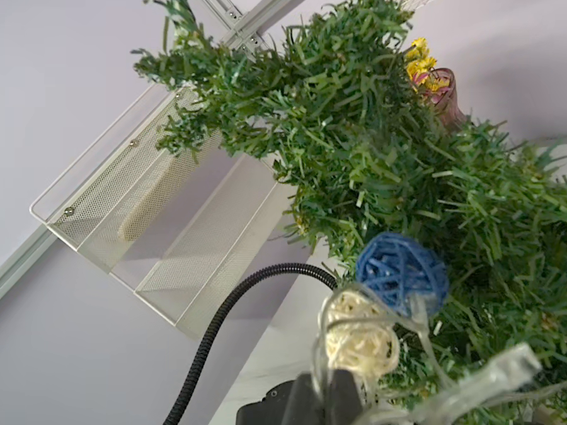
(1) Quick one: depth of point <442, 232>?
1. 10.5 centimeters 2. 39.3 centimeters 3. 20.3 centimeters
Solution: 3
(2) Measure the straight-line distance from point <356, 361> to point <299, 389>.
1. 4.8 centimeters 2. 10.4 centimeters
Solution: 1
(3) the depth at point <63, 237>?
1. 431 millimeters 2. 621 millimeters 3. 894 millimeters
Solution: 2
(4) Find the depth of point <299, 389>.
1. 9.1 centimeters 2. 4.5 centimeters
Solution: 1
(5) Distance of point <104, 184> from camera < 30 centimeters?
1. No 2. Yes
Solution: 1
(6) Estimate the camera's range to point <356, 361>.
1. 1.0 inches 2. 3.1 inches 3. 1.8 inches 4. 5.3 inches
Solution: 4
